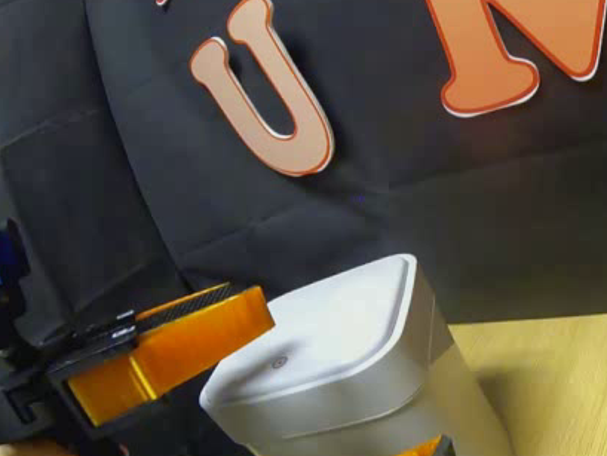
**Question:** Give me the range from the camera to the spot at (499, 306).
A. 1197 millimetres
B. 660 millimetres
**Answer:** B.

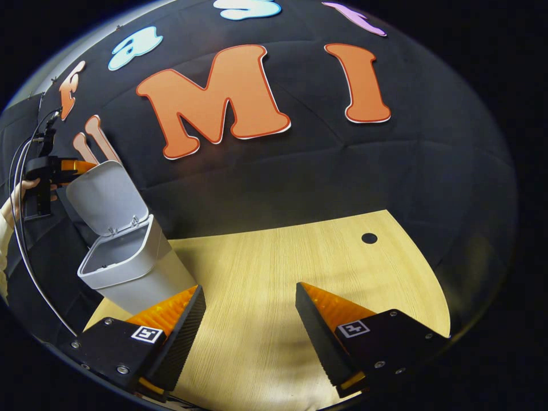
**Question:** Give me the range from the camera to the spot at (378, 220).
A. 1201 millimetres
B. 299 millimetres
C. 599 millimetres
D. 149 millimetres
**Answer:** C.

